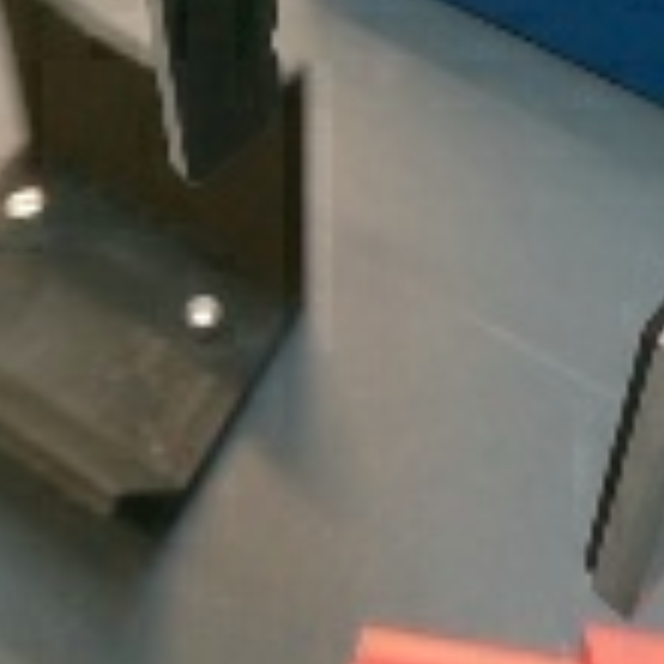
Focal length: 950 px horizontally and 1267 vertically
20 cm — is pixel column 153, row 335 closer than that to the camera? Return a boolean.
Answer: false
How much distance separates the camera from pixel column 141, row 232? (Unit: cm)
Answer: 34.2 cm
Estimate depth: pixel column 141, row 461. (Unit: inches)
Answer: 11.4 in
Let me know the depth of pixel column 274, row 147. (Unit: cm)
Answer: 29.9 cm
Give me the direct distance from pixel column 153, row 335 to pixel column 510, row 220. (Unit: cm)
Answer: 13.7 cm
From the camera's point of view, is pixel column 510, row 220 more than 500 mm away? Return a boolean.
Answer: false
